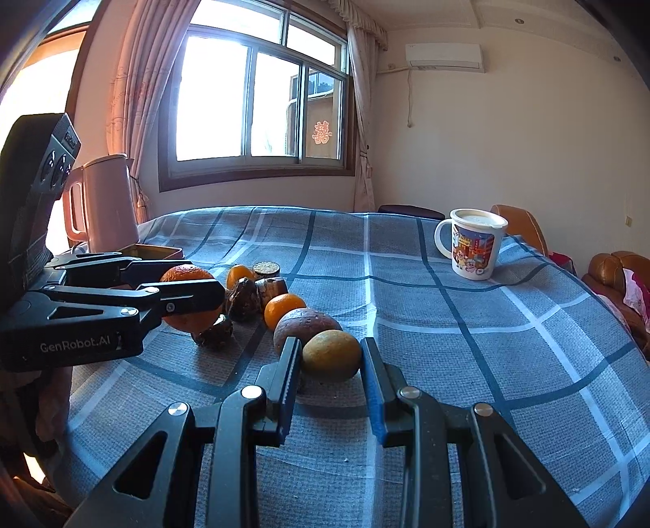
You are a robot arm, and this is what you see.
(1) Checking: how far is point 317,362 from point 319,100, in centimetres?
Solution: 237.2
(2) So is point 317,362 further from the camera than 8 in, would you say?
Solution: No
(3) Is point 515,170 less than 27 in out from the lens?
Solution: No
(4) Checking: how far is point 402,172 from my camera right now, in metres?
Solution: 2.293
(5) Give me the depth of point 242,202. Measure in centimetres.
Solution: 144.7
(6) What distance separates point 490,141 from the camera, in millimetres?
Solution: 1647
